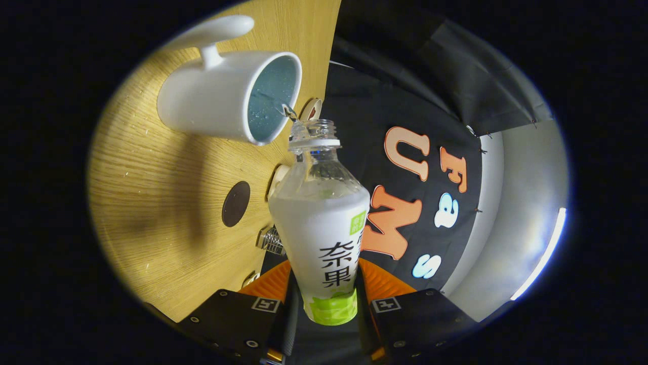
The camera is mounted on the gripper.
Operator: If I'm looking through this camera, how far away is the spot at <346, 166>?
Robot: 67.6 centimetres.
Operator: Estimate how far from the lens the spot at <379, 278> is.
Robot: I'd say 9.7 centimetres.
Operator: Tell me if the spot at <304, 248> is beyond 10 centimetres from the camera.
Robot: No.
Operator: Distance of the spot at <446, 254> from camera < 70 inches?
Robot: Yes.
